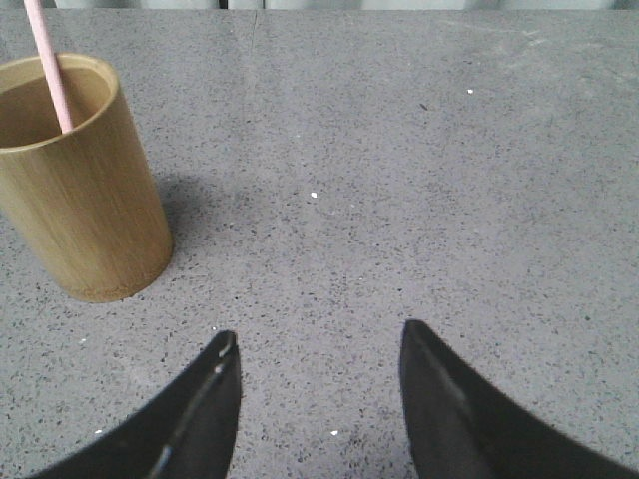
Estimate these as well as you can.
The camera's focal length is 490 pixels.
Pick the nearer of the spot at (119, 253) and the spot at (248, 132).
spot at (119, 253)
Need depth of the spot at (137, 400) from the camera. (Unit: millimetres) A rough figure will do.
275
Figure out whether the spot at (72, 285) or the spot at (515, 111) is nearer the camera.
spot at (72, 285)
